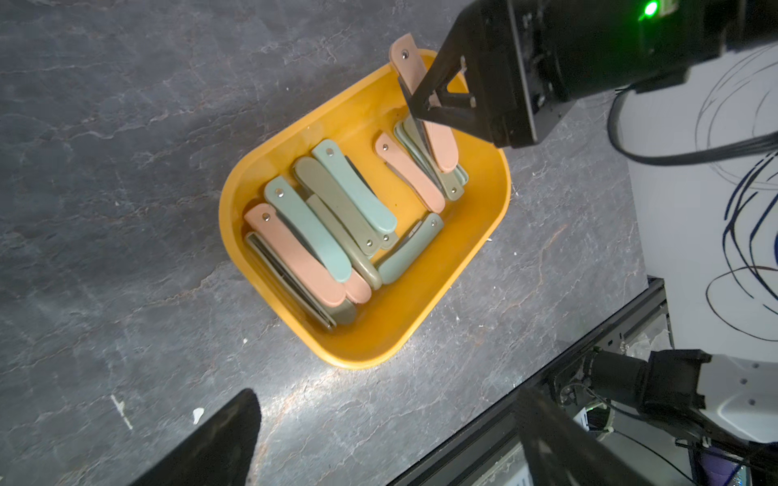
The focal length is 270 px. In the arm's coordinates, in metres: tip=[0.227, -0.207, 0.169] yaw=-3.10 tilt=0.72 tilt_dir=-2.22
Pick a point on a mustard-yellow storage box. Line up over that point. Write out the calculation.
Mustard-yellow storage box: pixel (370, 357)
Spot straight below the gripper: (314, 336)
Offset right in the image ≈ 0.040 m
Offset up in the image ≈ -0.019 m
Image right, in the arm's axes = (cos(yaw), sin(yaw)) = (cos(-3.10), sin(-3.10)) = (-0.999, -0.042)
Image up, in the arm's axes = (-sin(yaw), cos(yaw)) = (0.042, -0.999)
Move = offset right × image right + offset up × image up = 0.040 × (-0.999, -0.042) + (-0.019) × (0.042, -0.999) = (-0.041, 0.017) m
New position = tip + move = (0.227, -0.207) + (-0.041, 0.017) = (0.186, -0.190) m
Length of the move = √((-0.041)² + 0.017²) = 0.044 m
Lined up before the move (within 0.02 m)? 0.044 ≥ 0.02, so no
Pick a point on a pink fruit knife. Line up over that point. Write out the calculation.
Pink fruit knife: pixel (406, 58)
Spot straight below the gripper: (314, 336)
Offset right in the image ≈ 0.060 m
Offset up in the image ≈ 0.188 m
Image right, in the arm's axes = (cos(yaw), sin(yaw)) = (cos(-3.10), sin(-3.10)) = (-0.999, -0.042)
Image up, in the arm's axes = (-sin(yaw), cos(yaw)) = (0.042, -0.999)
Move = offset right × image right + offset up × image up = 0.060 × (-0.999, -0.042) + 0.188 × (0.042, -0.999) = (-0.052, -0.190) m
New position = tip + move = (0.227, -0.207) + (-0.052, -0.190) = (0.175, -0.397) m
Length of the move = √((-0.052)² + (-0.190)²) = 0.197 m
Lined up before the move (within 0.02 m)? 0.197 ≥ 0.02, so no
